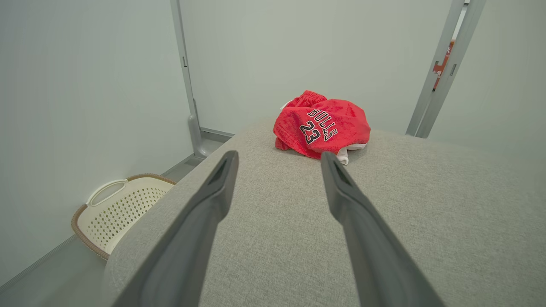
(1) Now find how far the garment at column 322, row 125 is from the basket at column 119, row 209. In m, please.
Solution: 0.667 meters.
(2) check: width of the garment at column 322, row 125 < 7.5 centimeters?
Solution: No.
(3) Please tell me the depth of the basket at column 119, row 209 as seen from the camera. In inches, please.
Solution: 24.9 inches.
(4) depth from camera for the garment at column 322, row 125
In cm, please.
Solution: 36.7 centimeters.
